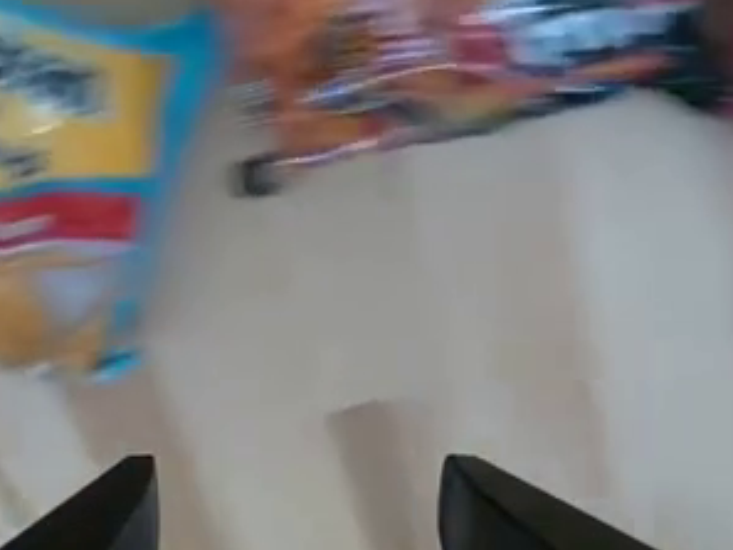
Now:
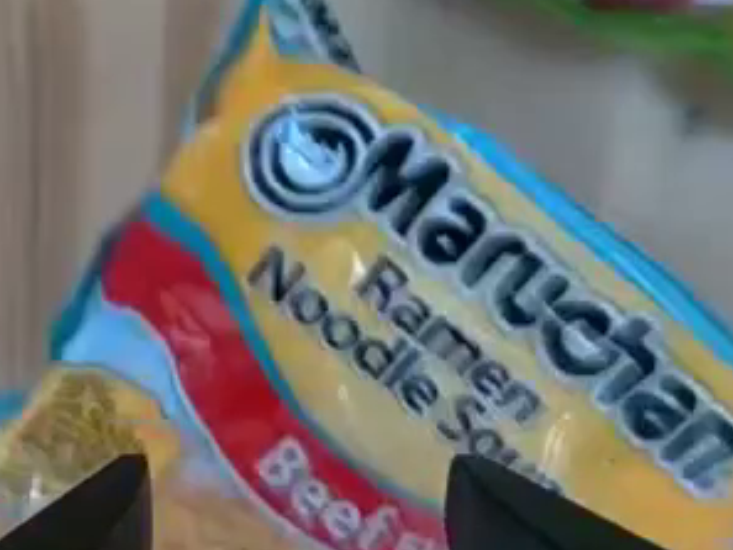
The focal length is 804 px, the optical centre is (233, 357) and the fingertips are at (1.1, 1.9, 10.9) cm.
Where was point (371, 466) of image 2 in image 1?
out of view
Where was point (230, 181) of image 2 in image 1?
out of view
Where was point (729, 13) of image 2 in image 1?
out of view
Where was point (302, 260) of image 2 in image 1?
out of view
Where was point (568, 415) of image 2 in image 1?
[7, 105]
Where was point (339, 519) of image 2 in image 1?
out of view
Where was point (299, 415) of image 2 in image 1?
out of view
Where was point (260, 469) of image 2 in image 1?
out of view
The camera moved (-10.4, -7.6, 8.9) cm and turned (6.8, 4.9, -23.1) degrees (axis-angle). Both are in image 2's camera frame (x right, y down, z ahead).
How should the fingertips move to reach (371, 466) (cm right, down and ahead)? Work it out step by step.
Same point in image 1: out of view, so can't triangulate
Estimated depth ≈ 12.7 cm
Right of the camera = (x − centre x) × depth / focal length = (371 − 233) × 12.7 / 804 = 2.2 cm
Down from the camera = (y − centre y) × depth / focal length = (466 − 357) × 12.7 / 804 = 1.7 cm
Offset = (right, down, depth) − fingertips = (2.2, 1.7, 12.7) − (1.1, 1.9, 10.9) = (1.1, -0.2, 1.8) cm
Between the fingers? no
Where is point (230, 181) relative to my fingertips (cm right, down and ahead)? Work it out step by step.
Same point in image 1: out of view, so can't triangulate
Estimated depth ≈ 12.1 cm
Right of the camera = (x − centre x) × depth / focal length = (230 − 233) × 12.1 / 804 = 0.0 cm
Down from the camera = (y − centre y) × depth / focal length = (181 − 357) × 12.1 / 804 = -2.6 cm
Offset = (right, down, depth) − fingertips = (0.0, -2.6, 12.1) − (1.1, 1.9, 10.9) = (-1.1, -4.5, 1.2) cm
Between the fingers? no
